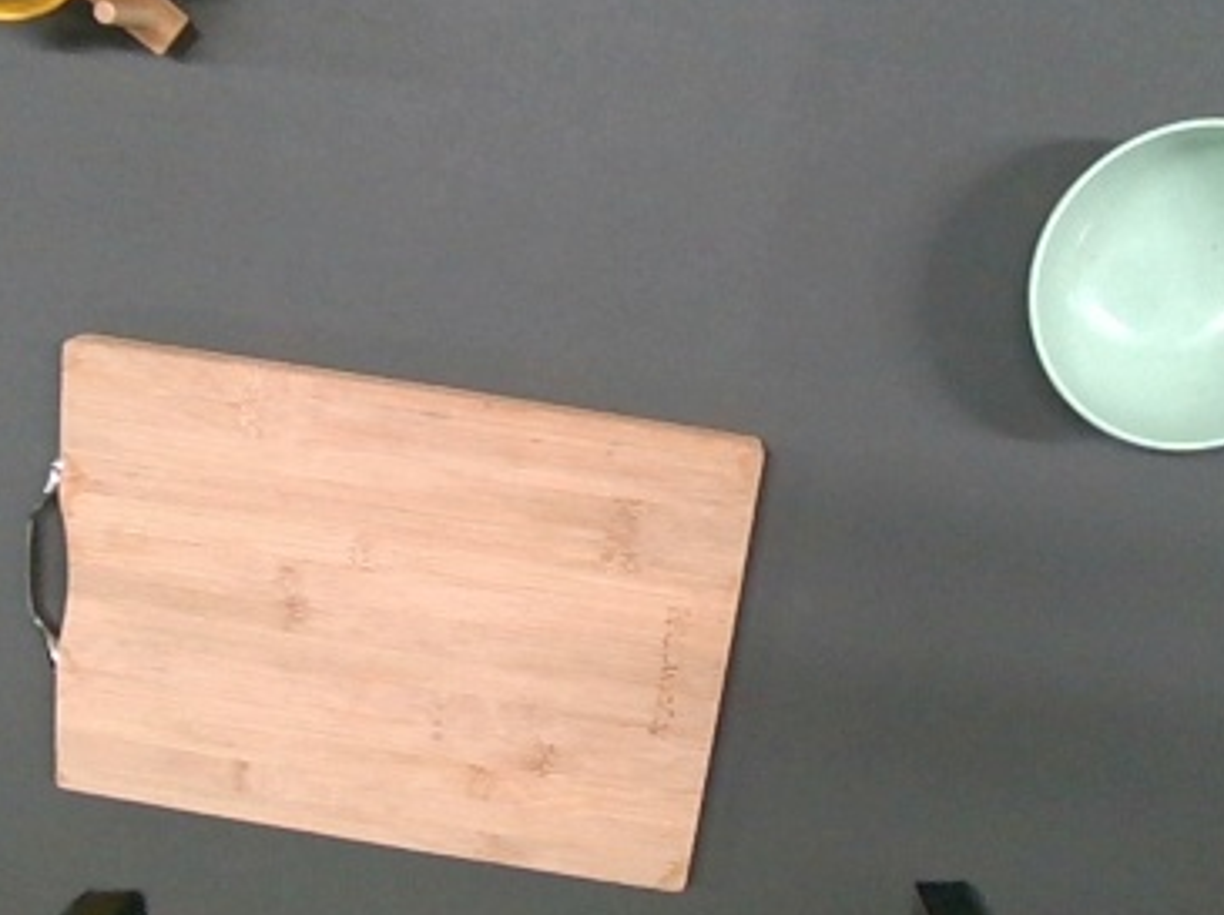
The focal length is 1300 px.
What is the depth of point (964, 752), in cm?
64.1
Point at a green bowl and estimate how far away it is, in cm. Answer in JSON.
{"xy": [1198, 266], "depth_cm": 56.1}
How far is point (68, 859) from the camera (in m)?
0.69
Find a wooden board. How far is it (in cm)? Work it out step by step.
Pixel: (394, 615)
Edge pixels: (68, 562), (724, 666)
Span in the image = sqrt((724 - 68)**2 + (666 - 562)**2) = 664 px
Actual span ~ 32.4 cm
Depth = focal length * actual span / span in the image = 1300 * 32.4 / 664 = 63.4 cm
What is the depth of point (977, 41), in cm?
55.4
